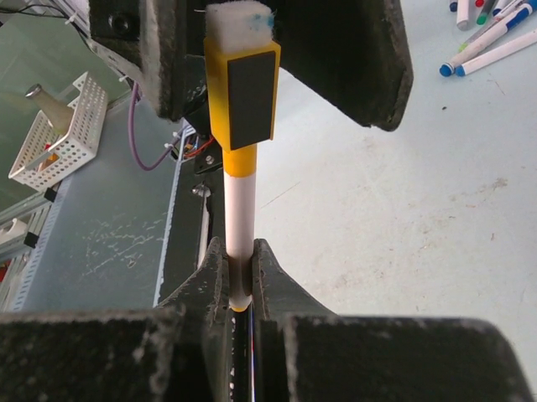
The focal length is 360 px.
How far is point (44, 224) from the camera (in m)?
0.79
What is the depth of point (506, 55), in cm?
39.8
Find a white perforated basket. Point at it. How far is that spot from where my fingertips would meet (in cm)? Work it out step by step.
Where the fingertips would meet: pixel (242, 245), depth ≈ 14.9 cm
White perforated basket: pixel (74, 146), depth ≈ 80.7 cm
Ahead = object depth - fingertip depth = 80.7 - 14.9 = 65.8 cm
Right of the fingertips ≈ -38.0 cm
Down from the fingertips ≈ -14.0 cm
Total distance = sqrt(ahead^2 + right^2 + down^2) = sqrt(65.8^2 + (-38.0)^2 + (-14.0)^2) = 77.3 cm
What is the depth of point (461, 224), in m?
0.33
